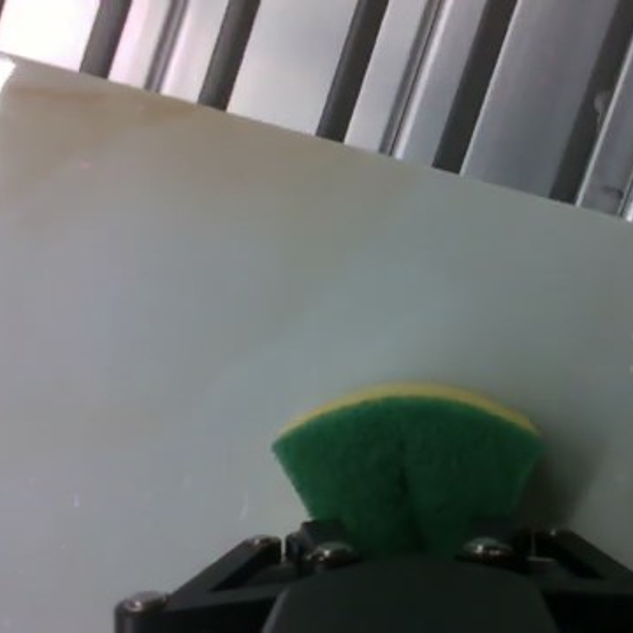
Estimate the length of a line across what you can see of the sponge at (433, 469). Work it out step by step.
Real size ≈ 5.6 cm
Opposite edges: (288, 476), (531, 465)
Size in pixels = √((531 - 288)² + (476 - 465)²) = 243 px
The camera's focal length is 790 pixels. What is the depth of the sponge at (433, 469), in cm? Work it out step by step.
Distance from the camera = focal length · real size / size in pixels = 790 · 5.6 / 243 = 18.2 cm
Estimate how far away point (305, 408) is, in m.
0.264
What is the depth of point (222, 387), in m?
0.264
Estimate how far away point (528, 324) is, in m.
0.263
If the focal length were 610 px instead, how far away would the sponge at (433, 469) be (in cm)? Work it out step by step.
Distance from the camera = focal length · real size / size in pixels = 610 · 5.6 / 243 = 14.1 cm
